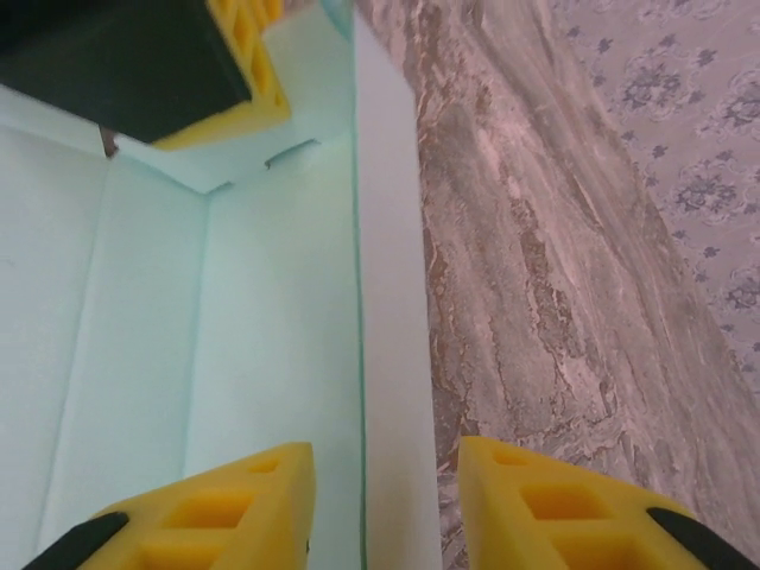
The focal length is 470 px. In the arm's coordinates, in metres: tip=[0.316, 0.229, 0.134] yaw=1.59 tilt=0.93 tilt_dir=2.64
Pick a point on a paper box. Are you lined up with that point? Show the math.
Paper box: at (238, 333)
Where the gripper would land if lowered vertically: (225, 455)
Error right in the image ~ -0.011 m (as if seen from straight overhead; perspective puts the point's pixel right of the landing spot)
Error up in the image ~ 0.040 m
Image right, in the arm's axes = (cos(yaw), sin(yaw)) = (cos(1.59), sin(1.59)) = (-0.019, 1.000)
Image up, in the arm's axes = (-sin(yaw), cos(yaw)) = (-1.000, -0.019)
Move = error right * image right + error up * image up = -0.011 * (-0.019, 1.000) + 0.040 * (-1.000, -0.019) = (-0.040, -0.012) m
New position = tip + move = (0.316, 0.229) + (-0.040, -0.012) = (0.276, 0.217) m
Distance to move = sqrt((-0.040)**2 + (-0.012)**2) = 0.042 m
Lined up (within 0.02 m)? 0.042 >= 0.02, so no
